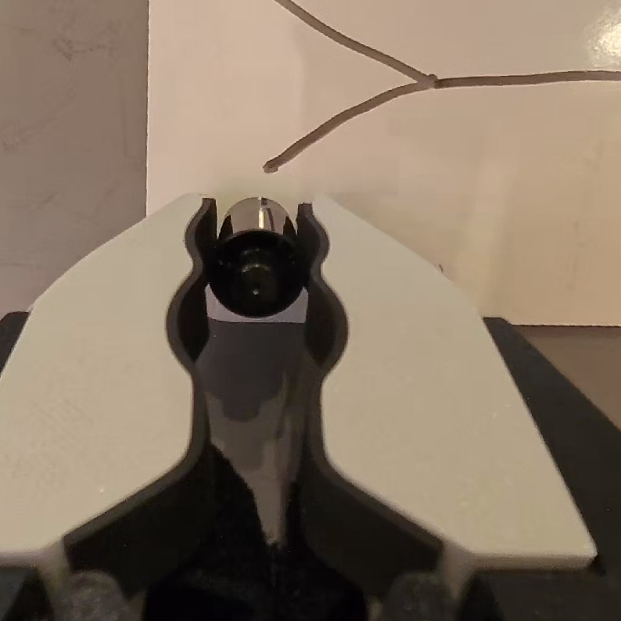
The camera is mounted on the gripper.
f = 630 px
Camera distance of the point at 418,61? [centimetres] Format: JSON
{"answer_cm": 14.6}
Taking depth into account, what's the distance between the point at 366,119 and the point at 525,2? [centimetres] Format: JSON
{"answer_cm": 4.6}
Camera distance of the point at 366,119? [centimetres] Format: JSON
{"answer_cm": 14.6}
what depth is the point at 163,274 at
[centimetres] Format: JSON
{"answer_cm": 9.9}
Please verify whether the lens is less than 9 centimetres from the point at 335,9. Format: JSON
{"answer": false}
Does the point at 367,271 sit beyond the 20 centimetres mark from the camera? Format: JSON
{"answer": false}
